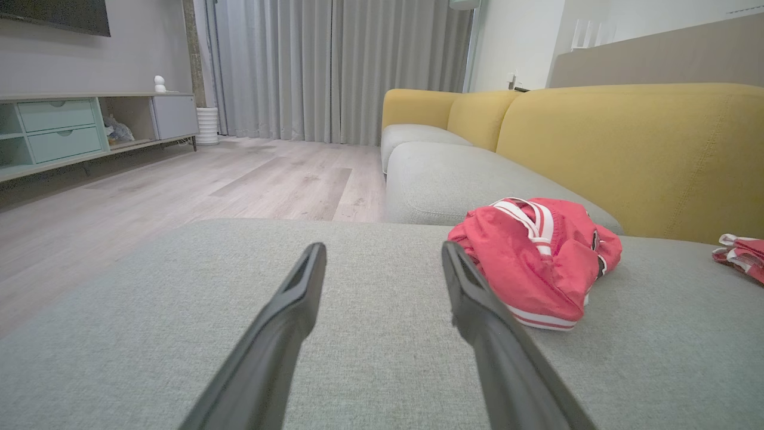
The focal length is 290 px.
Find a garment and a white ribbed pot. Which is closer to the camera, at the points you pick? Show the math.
Garment: pixel (542, 251), depth: about 24.3 cm
White ribbed pot: pixel (208, 138), depth: about 288.8 cm
Compare the depths: 24.3 < 288.8
Answer: garment
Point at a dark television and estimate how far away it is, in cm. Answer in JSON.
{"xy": [78, 15], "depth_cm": 165.4}
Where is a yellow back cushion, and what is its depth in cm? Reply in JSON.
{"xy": [651, 147], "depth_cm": 69.3}
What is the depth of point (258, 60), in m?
3.297
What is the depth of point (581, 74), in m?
1.415
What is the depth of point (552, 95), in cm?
120.2
